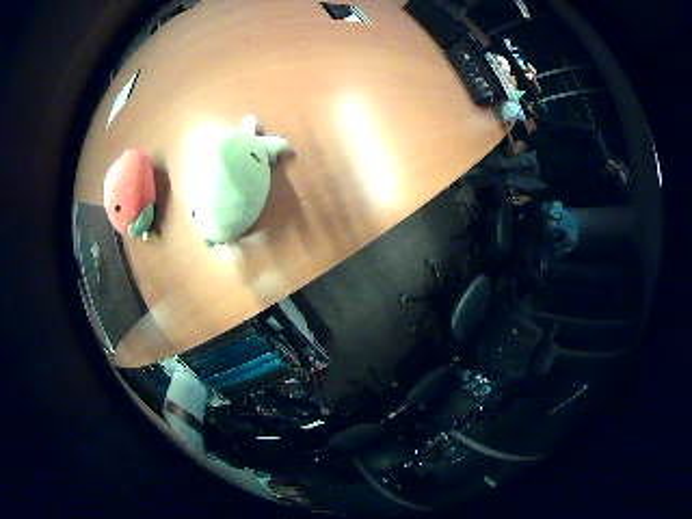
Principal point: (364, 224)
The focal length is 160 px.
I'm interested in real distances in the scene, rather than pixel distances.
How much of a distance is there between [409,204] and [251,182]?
0.30 meters

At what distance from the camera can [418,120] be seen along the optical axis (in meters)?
0.37

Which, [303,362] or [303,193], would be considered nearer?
[303,193]

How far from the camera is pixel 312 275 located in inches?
9.84

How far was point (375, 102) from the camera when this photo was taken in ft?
1.01

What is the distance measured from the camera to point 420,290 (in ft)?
4.52

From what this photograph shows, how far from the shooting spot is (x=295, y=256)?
0.24 m

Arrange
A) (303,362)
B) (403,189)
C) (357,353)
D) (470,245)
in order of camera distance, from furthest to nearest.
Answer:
(470,245)
(357,353)
(303,362)
(403,189)

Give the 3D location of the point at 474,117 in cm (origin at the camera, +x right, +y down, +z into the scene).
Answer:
(48.4, -45.8, 54.9)

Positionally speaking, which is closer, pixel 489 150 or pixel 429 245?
pixel 489 150

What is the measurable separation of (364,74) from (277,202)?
35.1 cm

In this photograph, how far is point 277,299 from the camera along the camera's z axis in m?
0.22

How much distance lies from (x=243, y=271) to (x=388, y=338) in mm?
1464

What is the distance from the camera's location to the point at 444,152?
41.3 cm

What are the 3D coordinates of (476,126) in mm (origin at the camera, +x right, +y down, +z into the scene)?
(484, -411, 548)

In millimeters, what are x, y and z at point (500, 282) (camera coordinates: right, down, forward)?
(1430, 652, 1319)

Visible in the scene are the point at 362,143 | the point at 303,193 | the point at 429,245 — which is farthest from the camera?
the point at 429,245

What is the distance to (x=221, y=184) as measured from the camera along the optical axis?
10.5 centimetres

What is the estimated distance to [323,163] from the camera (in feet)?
0.85

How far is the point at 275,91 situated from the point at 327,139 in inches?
5.45

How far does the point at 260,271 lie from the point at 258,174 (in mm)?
156

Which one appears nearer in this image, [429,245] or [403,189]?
[403,189]

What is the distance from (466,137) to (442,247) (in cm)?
123.8
